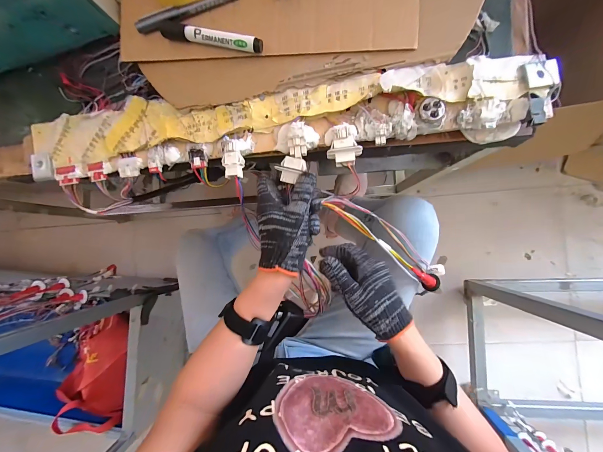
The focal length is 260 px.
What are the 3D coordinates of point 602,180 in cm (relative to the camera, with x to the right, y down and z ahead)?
(115.4, -17.3, 98.2)

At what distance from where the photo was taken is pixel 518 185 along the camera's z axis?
1.079 meters

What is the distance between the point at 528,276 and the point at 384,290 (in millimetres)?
1079

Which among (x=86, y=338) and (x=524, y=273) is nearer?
(x=86, y=338)

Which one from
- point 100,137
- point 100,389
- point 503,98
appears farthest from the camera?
point 100,389

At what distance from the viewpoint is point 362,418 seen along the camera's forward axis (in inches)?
9.05

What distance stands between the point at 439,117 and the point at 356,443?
0.333 metres

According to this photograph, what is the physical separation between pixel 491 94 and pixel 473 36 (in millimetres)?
90

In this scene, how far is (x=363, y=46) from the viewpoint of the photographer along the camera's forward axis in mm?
310

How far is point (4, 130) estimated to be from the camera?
406 mm

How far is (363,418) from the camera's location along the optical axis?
229 millimetres

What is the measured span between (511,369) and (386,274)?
1170mm

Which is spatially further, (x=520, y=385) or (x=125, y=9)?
(x=520, y=385)

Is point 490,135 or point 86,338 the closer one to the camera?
point 490,135

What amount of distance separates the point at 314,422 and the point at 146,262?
1.158 m

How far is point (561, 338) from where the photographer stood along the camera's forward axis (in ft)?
3.185

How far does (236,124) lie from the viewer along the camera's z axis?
328mm

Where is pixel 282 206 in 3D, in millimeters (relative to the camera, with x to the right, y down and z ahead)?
(-24, -24, 311)

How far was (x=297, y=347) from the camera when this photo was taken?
1.581 feet

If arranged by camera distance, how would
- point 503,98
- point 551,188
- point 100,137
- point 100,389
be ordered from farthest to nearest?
point 551,188 → point 100,389 → point 100,137 → point 503,98

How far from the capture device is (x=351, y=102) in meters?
0.311

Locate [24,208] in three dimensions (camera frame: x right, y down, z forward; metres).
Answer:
(-0.858, -0.053, 0.792)

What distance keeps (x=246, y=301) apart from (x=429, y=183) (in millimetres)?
955
